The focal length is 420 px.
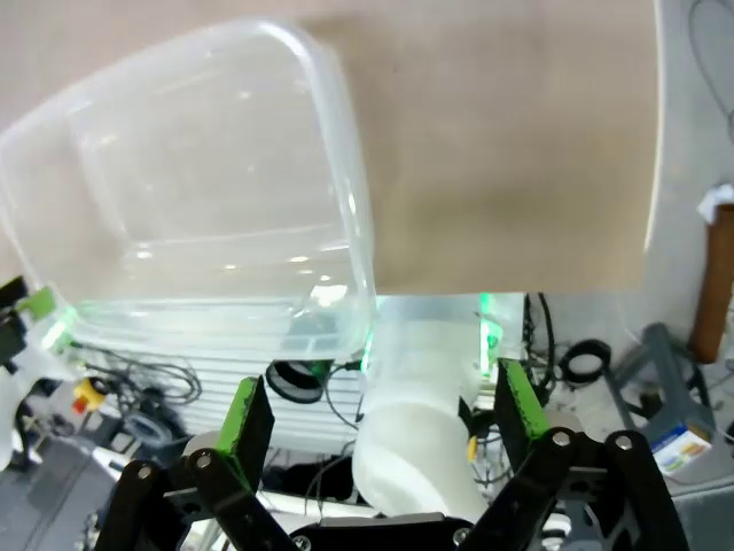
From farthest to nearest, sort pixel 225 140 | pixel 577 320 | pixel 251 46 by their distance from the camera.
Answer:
pixel 577 320 > pixel 225 140 > pixel 251 46

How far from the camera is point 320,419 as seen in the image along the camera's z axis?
28.42 inches

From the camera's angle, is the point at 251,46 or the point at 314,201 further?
the point at 314,201

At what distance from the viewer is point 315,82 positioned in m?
0.173

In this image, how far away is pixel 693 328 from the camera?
1261 mm

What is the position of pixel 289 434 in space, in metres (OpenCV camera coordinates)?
(-0.153, 0.295, 0.776)

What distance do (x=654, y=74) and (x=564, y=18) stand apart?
7.3 cm

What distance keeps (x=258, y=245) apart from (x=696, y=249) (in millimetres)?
1433

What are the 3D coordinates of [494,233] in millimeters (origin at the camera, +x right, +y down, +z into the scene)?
(96, -38, 305)

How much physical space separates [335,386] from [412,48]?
0.525 meters

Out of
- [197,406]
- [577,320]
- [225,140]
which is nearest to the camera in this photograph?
[225,140]

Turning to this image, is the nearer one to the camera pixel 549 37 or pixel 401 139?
pixel 549 37

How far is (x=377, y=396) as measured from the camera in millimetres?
406

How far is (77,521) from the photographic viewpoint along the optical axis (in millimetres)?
2722

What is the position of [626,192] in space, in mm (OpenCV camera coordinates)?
(190, -68, 260)

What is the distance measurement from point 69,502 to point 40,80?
4324 mm

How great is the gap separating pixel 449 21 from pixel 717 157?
1250 mm

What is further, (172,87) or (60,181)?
(60,181)

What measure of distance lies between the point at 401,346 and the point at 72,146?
41.5 cm

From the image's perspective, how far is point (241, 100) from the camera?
0.283 meters

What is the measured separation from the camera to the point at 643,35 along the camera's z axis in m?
0.195

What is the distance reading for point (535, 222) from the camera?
292 millimetres

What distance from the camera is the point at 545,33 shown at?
21.6cm
